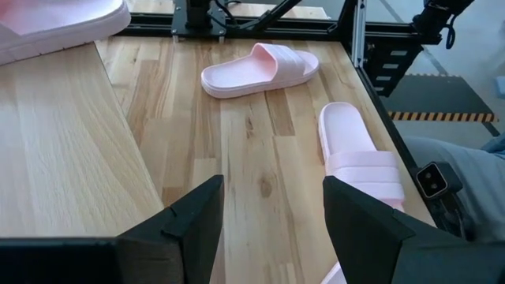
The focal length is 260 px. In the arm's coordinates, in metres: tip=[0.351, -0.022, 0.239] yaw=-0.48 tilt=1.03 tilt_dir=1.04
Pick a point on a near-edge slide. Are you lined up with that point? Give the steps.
Near-edge slide: at (361, 166)
Where the gripper would land if it went straight down: below the image
Gap right in the image ≈ 0.159 m
Gap up in the image ≈ 0.151 m
Image right, in the arm's axes = (cos(yaw), sin(yaw)) = (cos(-0.48), sin(-0.48)) = (0.887, -0.462)
Image up, in the arm's axes = (-sin(yaw), cos(yaw)) = (0.462, 0.887)
Move = gap right × image right + gap up × image up = 0.159 × (0.887, -0.462) + 0.151 × (0.462, 0.887) = (0.211, 0.060) m
Target = tip + move = (0.351, -0.022) + (0.211, 0.060) = (0.562, 0.038) m
Length of the move = √(0.211² + 0.060²) = 0.219 m
Lined up (within 0.02 m)? 0.219 ≥ 0.02, so no
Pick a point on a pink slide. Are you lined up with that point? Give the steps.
Pink slide: at (278, 67)
Where the gripper would land if it went straight down: below the image
Gap right in the image ≈ 0.049 m
Gap up in the image ≈ 0.365 m
Image right, in the arm's axes = (cos(yaw), sin(yaw)) = (cos(-0.48), sin(-0.48)) = (0.887, -0.462)
Image up, in the arm's axes = (-sin(yaw), cos(yaw)) = (0.462, 0.887)
Move = gap right × image right + gap up × image up = 0.049 × (0.887, -0.462) + 0.365 × (0.462, 0.887) = (0.212, 0.301) m
Target = tip + move = (0.351, -0.022) + (0.212, 0.301) = (0.563, 0.279) m
Length of the move = √(0.212² + 0.301²) = 0.368 m
Lined up (within 0.02 m)? 0.368 ≥ 0.02, so no
